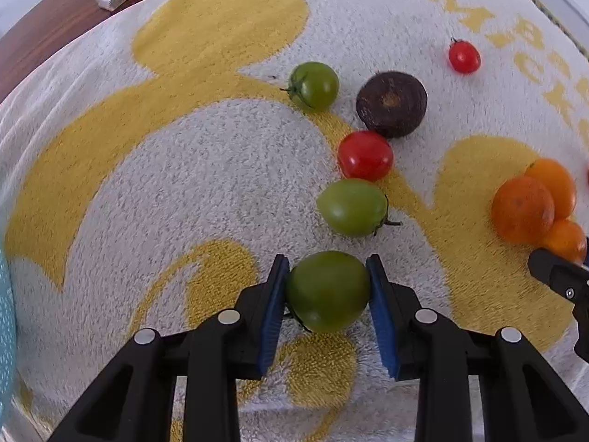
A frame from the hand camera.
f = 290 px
I need the width of the green tomato at (313, 81). Tell me briefly.
=> Around 2.7 cm across.
How much distance separates the camera from the green tomato at (313, 81)? Tell me briefly.
=> The green tomato at (313, 81) sits about 14.6 cm away.
Camera-to-green fruit at (329, 285) range? Tell me briefly.
=> 10.0 cm, roughly.
